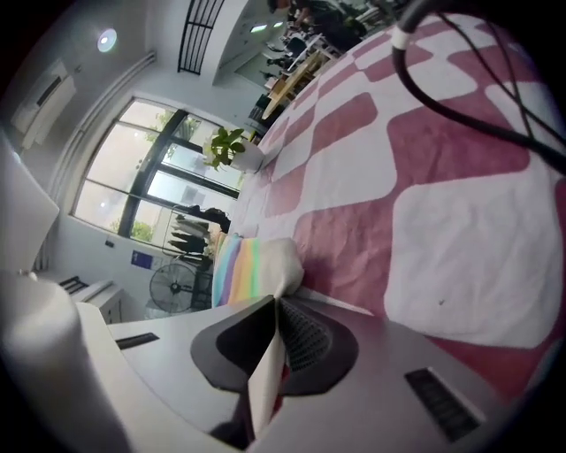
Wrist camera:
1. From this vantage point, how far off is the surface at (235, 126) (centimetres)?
Looks like 302.3 centimetres.
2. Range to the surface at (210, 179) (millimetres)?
Estimated at 2993 millimetres.
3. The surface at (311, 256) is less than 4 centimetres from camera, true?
no
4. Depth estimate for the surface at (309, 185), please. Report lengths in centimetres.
Roughly 12.7 centimetres from the viewpoint.
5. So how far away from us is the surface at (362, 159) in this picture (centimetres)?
8.1 centimetres or so.
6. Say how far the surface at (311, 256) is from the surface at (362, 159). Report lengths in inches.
Somewhere around 3.3 inches.
